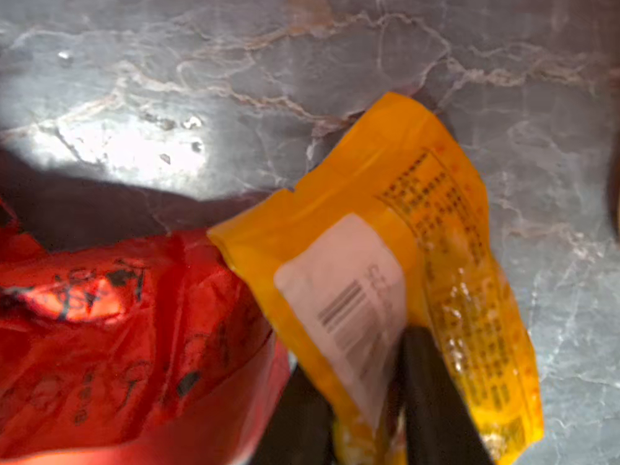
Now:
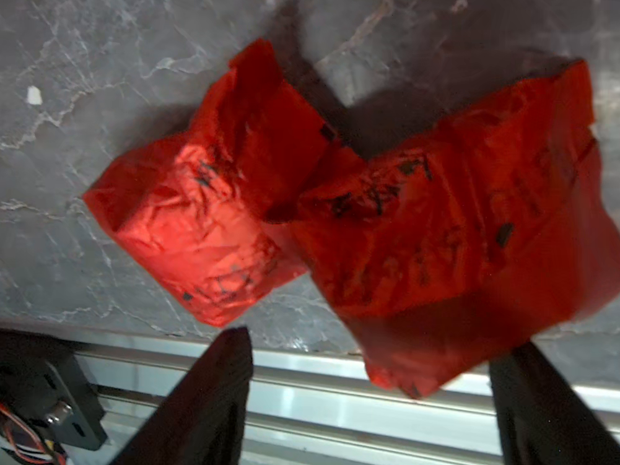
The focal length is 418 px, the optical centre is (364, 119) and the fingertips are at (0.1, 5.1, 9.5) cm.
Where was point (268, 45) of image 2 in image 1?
out of view
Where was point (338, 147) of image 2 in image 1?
[12, 233]
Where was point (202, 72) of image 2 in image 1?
out of view
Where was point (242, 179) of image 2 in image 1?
out of view
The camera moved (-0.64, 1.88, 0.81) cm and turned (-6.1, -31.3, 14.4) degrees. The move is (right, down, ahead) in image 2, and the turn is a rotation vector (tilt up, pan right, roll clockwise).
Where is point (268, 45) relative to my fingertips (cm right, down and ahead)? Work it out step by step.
In image 1: out of view, so can't triangulate
Estimated depth ≈ 10.8 cm
Right of the camera = (x - centre x) · depth / focal length = (268 - 364) · 10.8 / 418 = -2.5 cm
Down from the camera = (y - centre y) · depth / focal length = (45 - 119) · 10.8 / 418 = -1.9 cm
From the fingertips = (right, down, depth) - fingertips = (-2.5, -1.9, 10.8) - (0.1, 5.1, 9.5) = (-2.6, -7.0, 1.3) cm
Between the fingers? no
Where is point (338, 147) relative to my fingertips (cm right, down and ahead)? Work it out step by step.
In image 1: (12, 233)
Lens distortion: small
With the camera's turn undone = (12, 233) rotated by (6.1, 31.3, -14.4) degrees = (325, 206)
Parallax in y = 206 - 147 = 59 px
Pixels from centre = 206 - 119 = 87 px
Depth = (focal length · move down - pixels from centre · move ahead) / parallax = (418 · 1.88 - 87 · 0.81) / 59 = (785.84 - 70.47) / 59 = 715.37 / 59 = 12.1 cm
Right of the camera = (x - centre x) · depth / focal length = (338 - 364) · 12.1 / 418 = -0.8 cm
Down from the camera = (y - centre y) · depth / focal length = (147 - 119) · 12.1 / 418 = 0.8 cm
From the fingertips = (right, down, depth) - fingertips = (-0.8, 0.8, 12.1) - (0.1, 5.1, 9.5) = (-0.9, -4.3, 2.6) cm
Between the fingers? no
